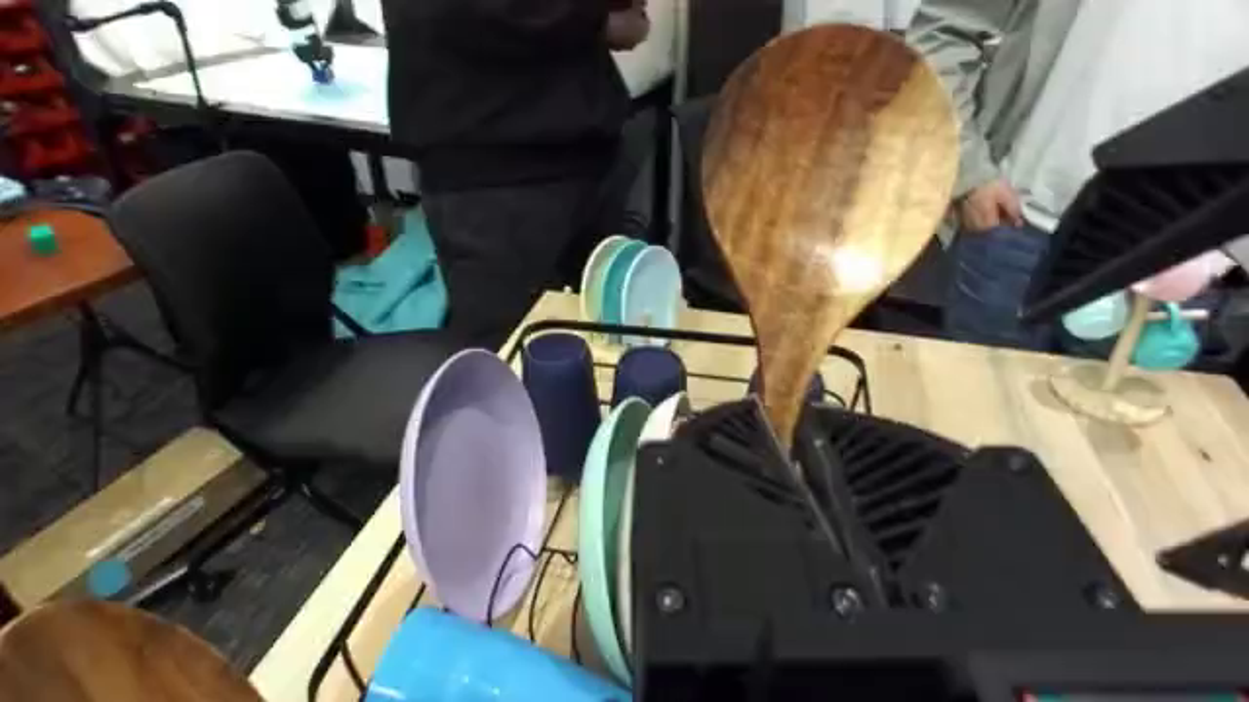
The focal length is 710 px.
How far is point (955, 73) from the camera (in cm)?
106.2
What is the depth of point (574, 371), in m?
0.55
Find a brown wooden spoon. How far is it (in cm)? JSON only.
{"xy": [830, 156], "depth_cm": 19.5}
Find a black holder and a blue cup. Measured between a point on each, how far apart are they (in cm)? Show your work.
Black holder: pixel (734, 340), depth ≈ 63.8 cm
Blue cup: pixel (557, 361), depth ≈ 55.0 cm
Offset in the image plane ≈ 15.3 cm
Depth offset = 63.8 - 55.0 = 8.8 cm
Total distance = √(offset in the image plane² + depth offset²) = √(15.3² + 8.8²) = 17.7 cm
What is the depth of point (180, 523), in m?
1.65
